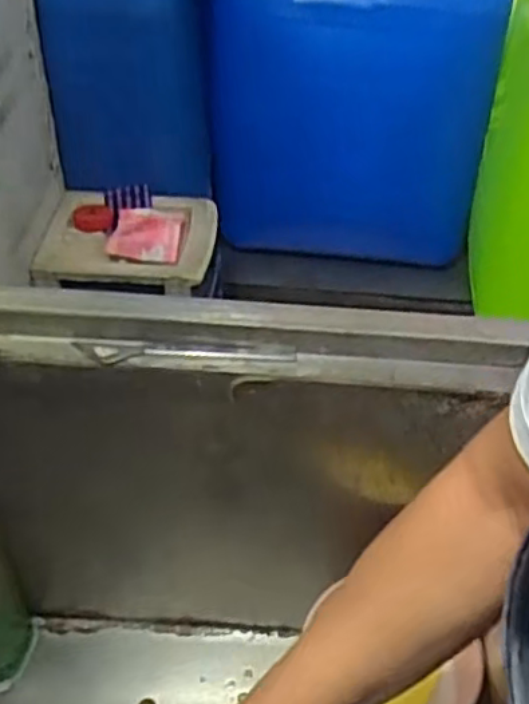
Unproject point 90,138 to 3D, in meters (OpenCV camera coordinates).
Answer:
(-0.186, -0.233, 0.896)

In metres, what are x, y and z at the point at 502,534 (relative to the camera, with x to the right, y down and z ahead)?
(0.123, 0.094, 0.408)

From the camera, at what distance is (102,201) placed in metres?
0.908

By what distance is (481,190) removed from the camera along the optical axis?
37.16 inches

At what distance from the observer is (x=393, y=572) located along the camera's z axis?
0.435m

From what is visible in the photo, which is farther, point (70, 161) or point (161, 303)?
point (70, 161)

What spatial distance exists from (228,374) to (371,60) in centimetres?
47.1

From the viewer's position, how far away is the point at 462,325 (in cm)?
61.0

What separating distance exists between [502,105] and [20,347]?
573mm

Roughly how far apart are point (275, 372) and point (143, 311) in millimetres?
109

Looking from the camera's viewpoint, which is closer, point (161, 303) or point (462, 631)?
point (462, 631)

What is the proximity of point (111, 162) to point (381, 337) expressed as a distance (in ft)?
1.477

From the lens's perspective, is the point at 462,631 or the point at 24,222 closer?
the point at 462,631

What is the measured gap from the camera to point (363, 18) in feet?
2.856

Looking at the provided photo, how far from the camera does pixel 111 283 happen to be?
83.6 cm

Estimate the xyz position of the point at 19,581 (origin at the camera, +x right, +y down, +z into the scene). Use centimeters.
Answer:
(-24.2, 23.0, 86.3)

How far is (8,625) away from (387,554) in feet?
1.913

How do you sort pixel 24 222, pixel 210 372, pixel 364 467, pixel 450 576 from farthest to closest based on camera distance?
pixel 24 222
pixel 364 467
pixel 210 372
pixel 450 576

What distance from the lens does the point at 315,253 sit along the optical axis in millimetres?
1093

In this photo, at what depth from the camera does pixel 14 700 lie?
2.762 ft

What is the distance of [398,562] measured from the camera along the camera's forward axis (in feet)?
1.431

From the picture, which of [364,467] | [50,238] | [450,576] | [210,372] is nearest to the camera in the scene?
[450,576]

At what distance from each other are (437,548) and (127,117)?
0.641m
